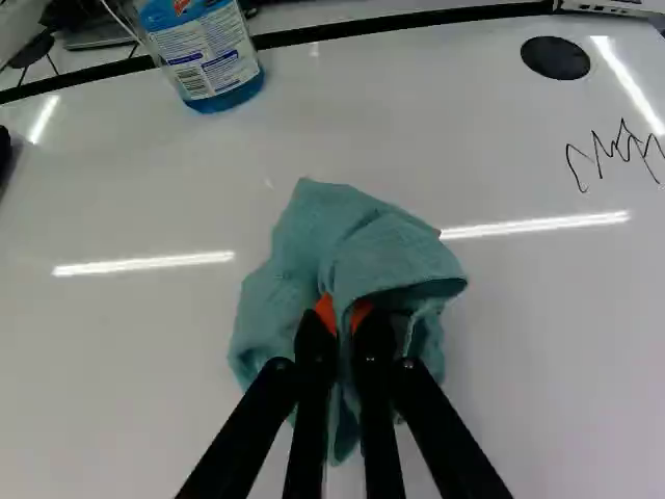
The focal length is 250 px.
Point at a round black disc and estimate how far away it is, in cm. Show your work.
Location: (556, 58)
Endpoints: (520, 49), (591, 66)
Size in pixels = sqrt((591 - 520)**2 + (66 - 49)**2) = 73 px
Physical size ~ 9.3 cm
Distance from the camera = focal length * physical size / size in pixels = 250 * 9.3 / 73 = 31.8 cm
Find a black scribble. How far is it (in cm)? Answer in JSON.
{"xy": [613, 152], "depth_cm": 26.6}
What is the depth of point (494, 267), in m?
0.231
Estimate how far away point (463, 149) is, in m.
0.279
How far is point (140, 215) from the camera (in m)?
0.276
